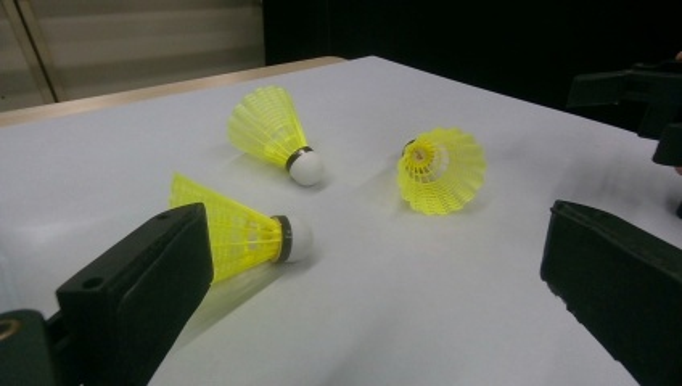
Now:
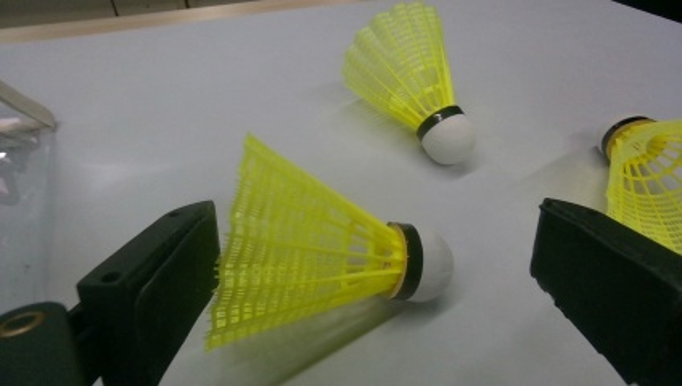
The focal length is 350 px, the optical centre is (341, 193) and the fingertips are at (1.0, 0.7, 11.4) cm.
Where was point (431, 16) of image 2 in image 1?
[282, 93]
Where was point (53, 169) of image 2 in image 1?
out of view
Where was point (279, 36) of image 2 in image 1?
[170, 115]
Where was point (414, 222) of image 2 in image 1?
[286, 214]
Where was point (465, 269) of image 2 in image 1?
[325, 240]
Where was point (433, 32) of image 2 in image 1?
[285, 103]
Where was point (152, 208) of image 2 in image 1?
[95, 246]
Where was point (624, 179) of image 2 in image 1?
[415, 176]
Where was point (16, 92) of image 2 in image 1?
out of view
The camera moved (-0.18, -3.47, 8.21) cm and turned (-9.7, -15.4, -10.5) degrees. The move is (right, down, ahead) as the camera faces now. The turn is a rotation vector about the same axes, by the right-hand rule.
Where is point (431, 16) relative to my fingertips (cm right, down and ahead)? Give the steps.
In image 1: (282, 93)
Lens distortion: small
Corrected for the turn = (282, 93) rotated by (9.7, 15.4, 10.5) degrees = (402, 24)
Shift in x = 402 - 431 = -29 px
Pixels from centre = 402 - 341 = 61 px
Depth = (focal length · move right - pixels from centre · move ahead) / shift = (350 · (-0.18) - 61 · 8.21) / (-29) = (-63 - 500.81) / (-29) = -563.81 / (-29) = 19.4 cm
Right of the camera = (x - centre x) · depth / focal length = (431 - 341) · 19.4 / 350 = 5.0 cm
Down from the camera = (y - centre y) · depth / focal length = (16 - 193) · 19.4 / 350 = -9.8 cm
Offset = (right, down, depth) - fingertips = (5.0, -9.8, 19.4) - (1.0, 0.7, 11.4) = (4.0, -10.5, 8.0) cm
If I closed now, would that point be between the fingertips? no
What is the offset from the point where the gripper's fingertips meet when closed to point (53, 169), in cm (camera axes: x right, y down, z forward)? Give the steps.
In image 1: out of view, so can't triangulate
Depth ≈ 17.2 cm
Right of the camera = (x - centre x) · depth / focal length = (53 - 341) · 17.2 / 350 = -14.2 cm
Down from the camera = (y - centre y) · depth / focal length = (169 - 193) · 17.2 / 350 = -1.2 cm
Offset = (right, down, depth) - fingertips = (-14.2, -1.2, 17.2) - (1.0, 0.7, 11.4) = (-15.2, -1.9, 5.8) cm
If I closed now, would that point be between the fingertips? no
